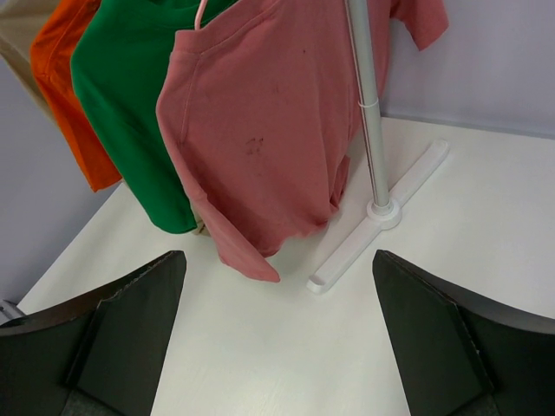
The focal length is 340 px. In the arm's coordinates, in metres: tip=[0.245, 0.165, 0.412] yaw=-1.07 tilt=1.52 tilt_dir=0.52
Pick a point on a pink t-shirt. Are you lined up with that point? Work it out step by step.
Pink t-shirt: at (258, 113)
Where the gripper would land if lowered straight down: (363, 395)
Offset right in the picture ≈ -0.048 m
Offset up in the picture ≈ 0.231 m
Picture right, in the arm's axes = (cos(yaw), sin(yaw)) = (cos(-1.07), sin(-1.07)) = (0.480, -0.877)
Picture up, in the arm's axes = (-sin(yaw), cos(yaw)) = (0.877, 0.480)
Move = offset right × picture right + offset up × picture up = -0.048 × (0.480, -0.877) + 0.231 × (0.877, 0.480) = (0.180, 0.153) m
Goal = tip + move = (0.245, 0.165) + (0.180, 0.153) = (0.425, 0.318) m
Length of the move = √(0.180² + 0.153²) = 0.236 m
Lined up (within 0.02 m)? 0.236 ≥ 0.02, so no
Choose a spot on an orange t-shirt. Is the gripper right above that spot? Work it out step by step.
Orange t-shirt: at (53, 48)
Where the gripper would land if lowered straight down: (363, 395)
Offset right in the picture ≈ -0.272 m
Offset up in the picture ≈ 0.318 m
Picture right, in the arm's axes = (cos(yaw), sin(yaw)) = (cos(-1.07), sin(-1.07)) = (0.480, -0.877)
Picture up, in the arm's axes = (-sin(yaw), cos(yaw)) = (0.877, 0.480)
Move = offset right × picture right + offset up × picture up = -0.272 × (0.480, -0.877) + 0.318 × (0.877, 0.480) = (0.148, 0.391) m
Goal = tip + move = (0.245, 0.165) + (0.148, 0.391) = (0.393, 0.556) m
Length of the move = √(0.148² + 0.391²) = 0.418 m
Lined up (within 0.02 m)? 0.418 ≥ 0.02, so no
